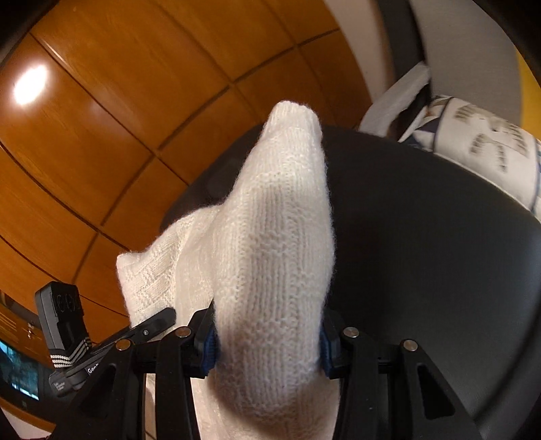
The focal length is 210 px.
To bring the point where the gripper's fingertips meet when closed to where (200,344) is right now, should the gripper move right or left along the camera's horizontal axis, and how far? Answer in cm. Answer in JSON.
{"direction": "left", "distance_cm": 2.7}

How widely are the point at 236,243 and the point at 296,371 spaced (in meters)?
0.07

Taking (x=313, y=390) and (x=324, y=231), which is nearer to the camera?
(x=313, y=390)

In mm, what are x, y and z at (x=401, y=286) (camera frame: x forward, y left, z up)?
(202, -158, -57)

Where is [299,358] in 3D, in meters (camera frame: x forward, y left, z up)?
(0.076, -0.014, -0.050)

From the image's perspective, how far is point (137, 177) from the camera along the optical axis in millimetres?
672

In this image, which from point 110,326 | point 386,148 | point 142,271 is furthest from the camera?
point 110,326

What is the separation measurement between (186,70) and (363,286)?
33.10 inches

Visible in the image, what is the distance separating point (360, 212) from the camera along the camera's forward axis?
28.5cm

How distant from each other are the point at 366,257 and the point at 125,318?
4.077 feet

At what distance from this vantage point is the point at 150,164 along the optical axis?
0.67m

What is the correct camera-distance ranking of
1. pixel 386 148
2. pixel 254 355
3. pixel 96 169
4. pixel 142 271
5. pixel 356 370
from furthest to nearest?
pixel 96 169, pixel 386 148, pixel 142 271, pixel 254 355, pixel 356 370

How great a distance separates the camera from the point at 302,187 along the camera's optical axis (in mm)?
114

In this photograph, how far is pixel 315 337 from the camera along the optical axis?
0.08 metres

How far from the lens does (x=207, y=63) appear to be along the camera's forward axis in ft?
1.83

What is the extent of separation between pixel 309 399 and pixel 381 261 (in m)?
0.21

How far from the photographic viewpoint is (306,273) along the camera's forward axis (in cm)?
9.3

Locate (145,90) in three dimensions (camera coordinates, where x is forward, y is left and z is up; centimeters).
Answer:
(51.0, 42.7, 51.8)

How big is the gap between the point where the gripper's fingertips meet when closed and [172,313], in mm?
105

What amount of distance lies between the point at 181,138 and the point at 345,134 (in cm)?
59.1

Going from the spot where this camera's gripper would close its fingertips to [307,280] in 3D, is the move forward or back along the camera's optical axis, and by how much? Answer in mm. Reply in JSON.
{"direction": "back", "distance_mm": 37}

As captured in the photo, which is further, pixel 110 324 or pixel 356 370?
pixel 110 324

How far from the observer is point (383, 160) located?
306 millimetres

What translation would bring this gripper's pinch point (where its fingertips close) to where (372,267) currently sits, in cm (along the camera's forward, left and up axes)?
(10.6, -13.2, -0.1)

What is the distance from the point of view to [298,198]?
0.11m

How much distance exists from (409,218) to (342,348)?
242 mm

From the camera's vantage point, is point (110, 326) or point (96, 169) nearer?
point (96, 169)
